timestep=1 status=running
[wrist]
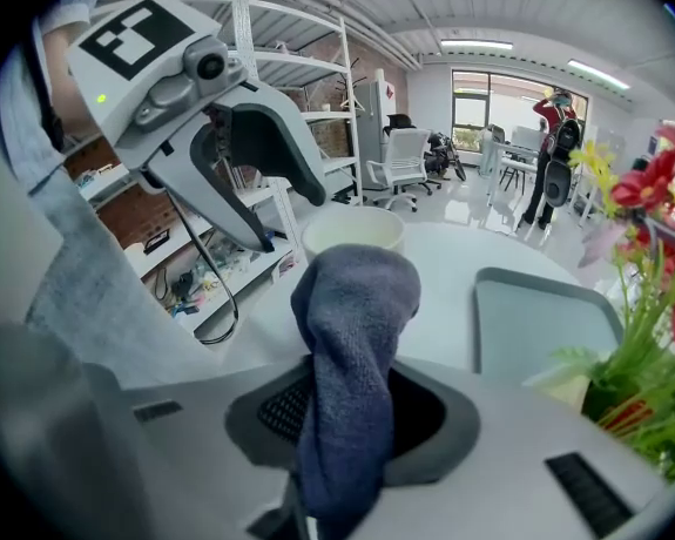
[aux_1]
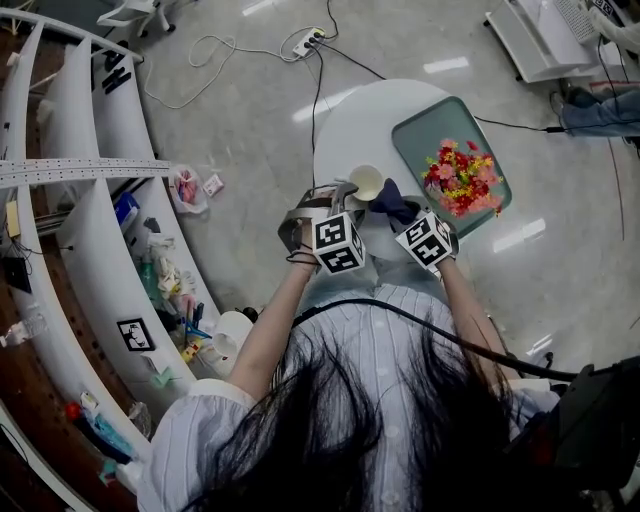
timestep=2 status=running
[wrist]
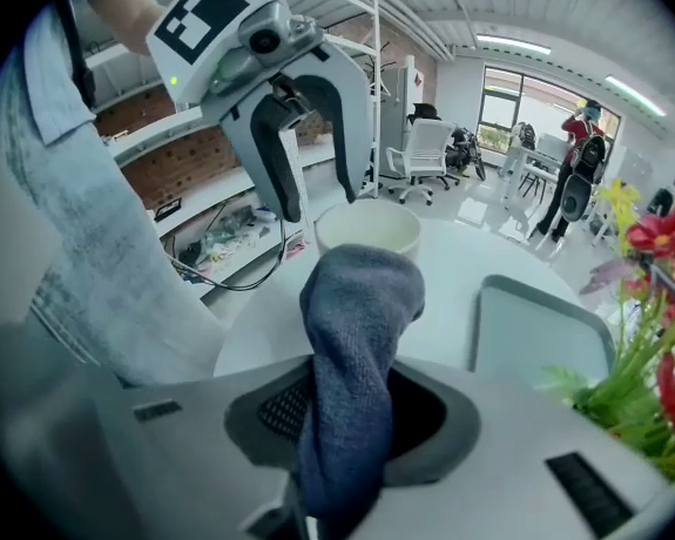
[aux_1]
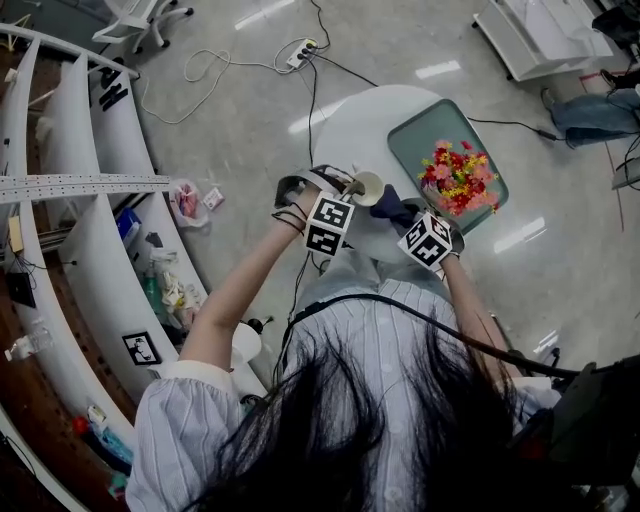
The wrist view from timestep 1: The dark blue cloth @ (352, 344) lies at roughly 81 millimeters from the camera.
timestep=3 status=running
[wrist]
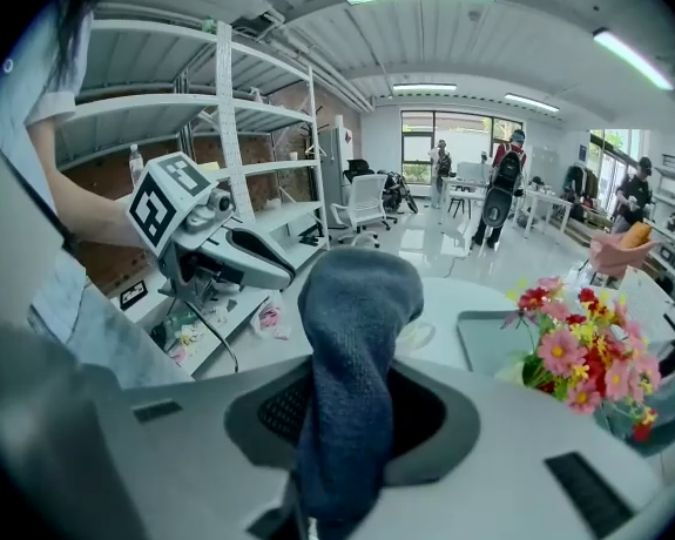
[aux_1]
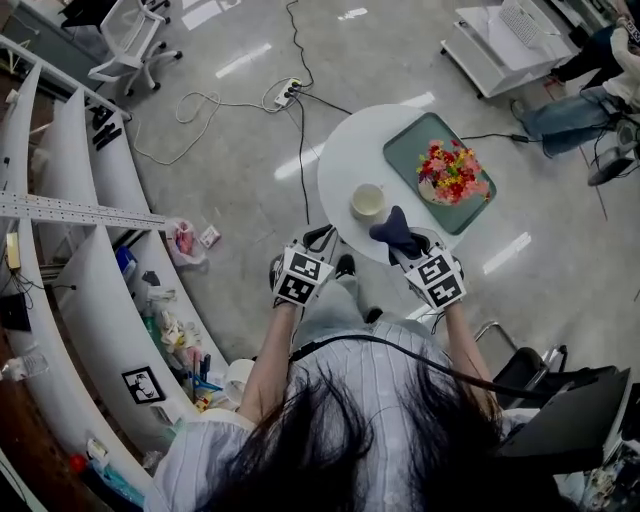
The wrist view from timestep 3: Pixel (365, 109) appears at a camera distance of 3373 millimeters.
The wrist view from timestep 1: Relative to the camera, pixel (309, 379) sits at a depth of 82 millimeters.
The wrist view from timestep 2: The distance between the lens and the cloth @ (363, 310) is 95 millimeters.
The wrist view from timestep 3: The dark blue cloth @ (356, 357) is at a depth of 73 millimeters.
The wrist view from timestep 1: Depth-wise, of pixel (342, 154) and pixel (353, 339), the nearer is pixel (353, 339).
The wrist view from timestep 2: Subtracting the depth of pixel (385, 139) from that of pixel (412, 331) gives -1824 millimeters.
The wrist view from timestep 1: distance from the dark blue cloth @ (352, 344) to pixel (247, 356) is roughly 141 millimeters
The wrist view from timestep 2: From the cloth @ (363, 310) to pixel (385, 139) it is 2660 millimeters.
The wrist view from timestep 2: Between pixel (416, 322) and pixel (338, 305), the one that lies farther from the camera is pixel (416, 322).
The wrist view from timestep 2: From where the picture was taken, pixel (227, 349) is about 165 millimeters away.
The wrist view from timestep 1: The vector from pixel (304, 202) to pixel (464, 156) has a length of 3932 millimeters.
